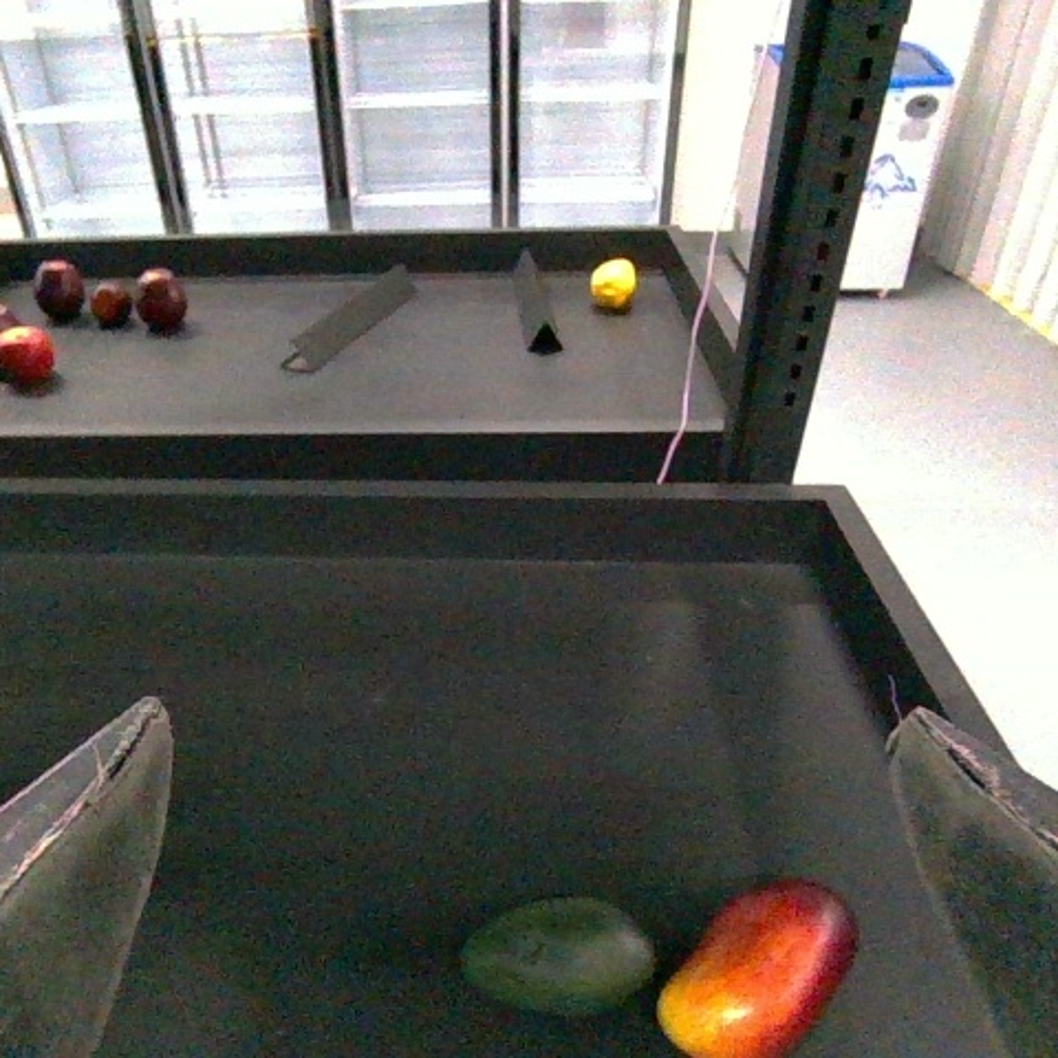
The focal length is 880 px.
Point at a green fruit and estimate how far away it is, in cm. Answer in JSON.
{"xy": [558, 955], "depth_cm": 44.1}
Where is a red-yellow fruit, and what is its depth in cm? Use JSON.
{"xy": [761, 966], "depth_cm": 42.8}
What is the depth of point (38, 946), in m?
0.07
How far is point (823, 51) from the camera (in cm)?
60.8
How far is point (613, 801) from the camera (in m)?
0.58
